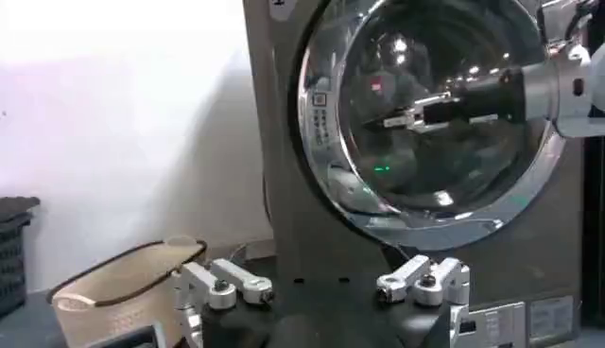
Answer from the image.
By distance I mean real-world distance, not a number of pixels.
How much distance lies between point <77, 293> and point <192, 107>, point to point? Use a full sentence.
The vector from point <77, 293> to point <192, 107> has a length of 0.84 m.
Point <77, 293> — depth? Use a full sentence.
Relative to the camera, point <77, 293> sits at a depth of 0.88 m.
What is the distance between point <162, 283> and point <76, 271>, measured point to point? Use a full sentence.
The real-world distance between point <162, 283> and point <76, 271> is approximately 0.97 m.
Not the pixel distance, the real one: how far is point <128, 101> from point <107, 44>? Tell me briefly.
distance from point <128, 101> to point <107, 44> is roughly 0.24 m
